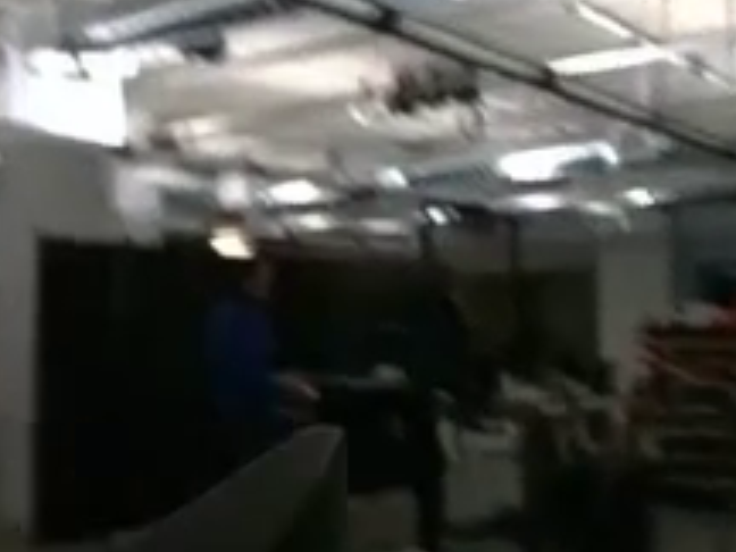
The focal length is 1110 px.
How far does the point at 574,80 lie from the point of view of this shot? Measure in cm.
513.1 cm
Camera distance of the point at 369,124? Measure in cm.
528.7 cm
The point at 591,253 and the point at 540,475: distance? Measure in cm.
131.1 cm
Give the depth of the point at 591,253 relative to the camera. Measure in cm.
490.0 cm
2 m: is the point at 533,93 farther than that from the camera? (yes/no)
Yes
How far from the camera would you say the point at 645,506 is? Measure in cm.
387.6 cm
